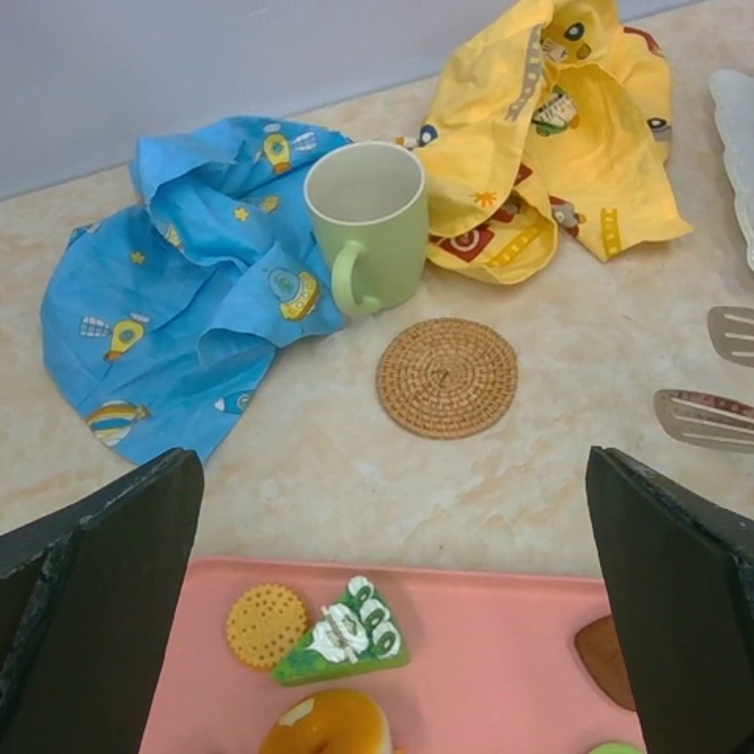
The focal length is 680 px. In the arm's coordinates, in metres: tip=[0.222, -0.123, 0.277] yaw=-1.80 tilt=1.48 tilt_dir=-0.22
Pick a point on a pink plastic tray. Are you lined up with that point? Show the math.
Pink plastic tray: pixel (494, 691)
Spot straight below the gripper: (444, 693)
Offset right in the picture ≈ 0.027 m
Offset up in the picture ≈ 0.000 m
Picture right, in the arm's axes = (cos(yaw), sin(yaw)) = (cos(-1.80), sin(-1.80)) = (-0.227, -0.974)
Picture up, in the arm's axes = (-sin(yaw), cos(yaw)) = (0.974, -0.227)
Move = offset right * picture right + offset up * picture up = 0.027 * (-0.227, -0.974) + 0.000 * (0.974, -0.227) = (-0.006, -0.026) m
Target = tip + move = (0.222, -0.123) + (-0.006, -0.026) = (0.216, -0.149) m
Distance to move = sqrt((-0.006)^2 + (-0.026)^2) = 0.027 m
Lined up (within 0.02 m)? 0.027 >= 0.02, so no
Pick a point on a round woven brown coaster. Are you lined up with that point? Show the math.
Round woven brown coaster: pixel (446, 376)
Spot straight below the gripper: (444, 693)
Offset right in the picture ≈ 0.011 m
Offset up in the picture ≈ 0.203 m
Picture right, in the arm's axes = (cos(yaw), sin(yaw)) = (cos(-1.80), sin(-1.80)) = (-0.227, -0.974)
Picture up, in the arm's axes = (-sin(yaw), cos(yaw)) = (0.974, -0.227)
Move = offset right * picture right + offset up * picture up = 0.011 * (-0.227, -0.974) + 0.203 * (0.974, -0.227) = (0.195, -0.057) m
Target = tip + move = (0.222, -0.123) + (0.195, -0.057) = (0.417, -0.180) m
Distance to move = sqrt(0.195^2 + (-0.057)^2) = 0.203 m
Lined up (within 0.02 m)? 0.203 >= 0.02, so no
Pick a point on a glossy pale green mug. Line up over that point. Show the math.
Glossy pale green mug: pixel (368, 179)
Spot straight below the gripper: (444, 693)
Offset right in the picture ≈ -0.036 m
Offset up in the picture ≈ 0.320 m
Picture right, in the arm's axes = (cos(yaw), sin(yaw)) = (cos(-1.80), sin(-1.80)) = (-0.227, -0.974)
Picture up, in the arm's axes = (-sin(yaw), cos(yaw)) = (0.974, -0.227)
Move = offset right * picture right + offset up * picture up = -0.036 * (-0.227, -0.974) + 0.320 * (0.974, -0.227) = (0.320, -0.038) m
Target = tip + move = (0.222, -0.123) + (0.320, -0.038) = (0.542, -0.161) m
Distance to move = sqrt(0.320^2 + (-0.038)^2) = 0.322 m
Lined up already (within 0.02 m)? 0.322 >= 0.02, so no
